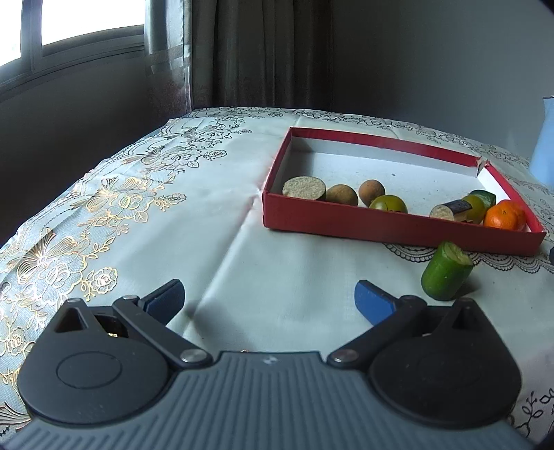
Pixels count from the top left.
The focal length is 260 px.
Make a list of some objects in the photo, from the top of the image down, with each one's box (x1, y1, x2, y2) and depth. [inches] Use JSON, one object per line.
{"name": "gray curtain", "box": [192, 0, 333, 110], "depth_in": 27.1}
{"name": "gray curtain", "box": [145, 0, 192, 126], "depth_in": 22.2}
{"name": "patterned white tablecloth", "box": [0, 108, 554, 440], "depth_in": 9.9}
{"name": "red cardboard box", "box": [262, 127, 546, 255], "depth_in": 11.8}
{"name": "green cucumber piece", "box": [469, 190, 496, 210], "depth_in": 8.5}
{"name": "yellow-green round fruit", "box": [462, 194, 486, 224], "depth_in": 7.8}
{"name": "yellow-green round fruit", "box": [369, 195, 408, 213], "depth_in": 7.6}
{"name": "green cucumber piece", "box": [421, 241, 474, 301], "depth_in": 5.5}

